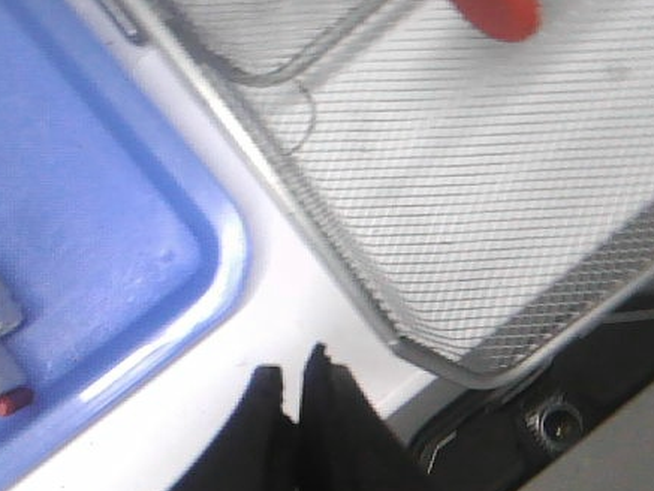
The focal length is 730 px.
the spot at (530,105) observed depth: 33.0 cm.
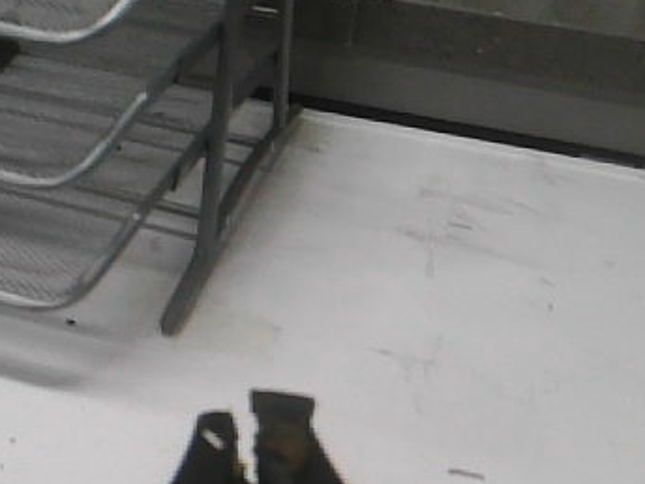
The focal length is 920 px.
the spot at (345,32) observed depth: 65.8 cm.
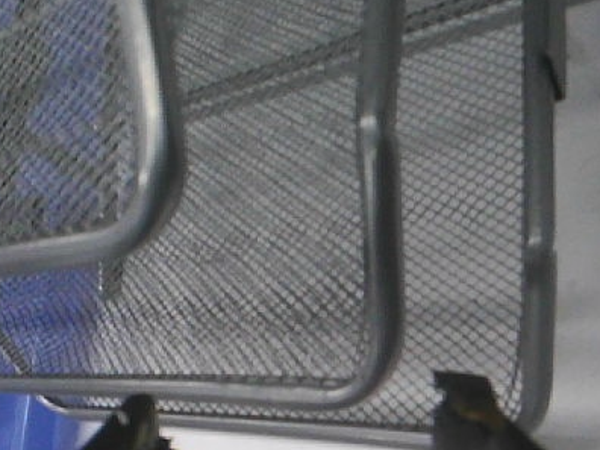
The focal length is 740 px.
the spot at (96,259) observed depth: 12.6 cm.
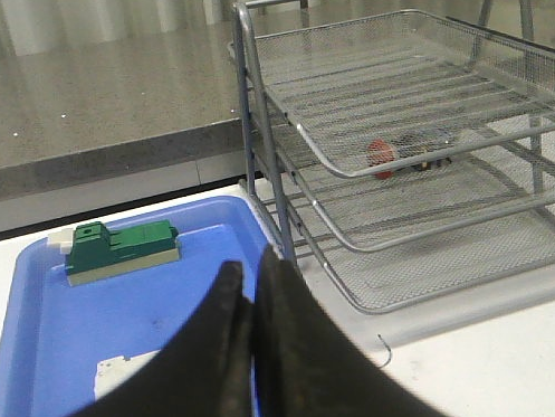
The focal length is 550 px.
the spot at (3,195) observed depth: 66.9 cm.
